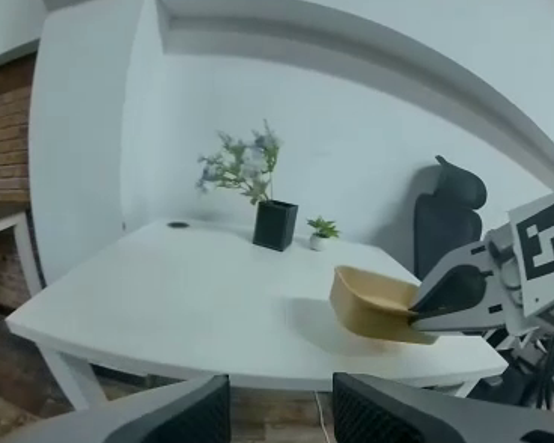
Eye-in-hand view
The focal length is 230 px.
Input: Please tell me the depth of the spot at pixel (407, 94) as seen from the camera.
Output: 78.5 cm
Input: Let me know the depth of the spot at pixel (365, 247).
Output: 80.2 cm
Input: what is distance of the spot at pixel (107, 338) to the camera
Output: 21.6 cm
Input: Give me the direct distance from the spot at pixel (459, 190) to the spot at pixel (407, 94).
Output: 42.9 cm
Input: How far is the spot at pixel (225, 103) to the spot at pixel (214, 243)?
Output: 50.4 cm
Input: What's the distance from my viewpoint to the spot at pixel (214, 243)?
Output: 59.4 cm
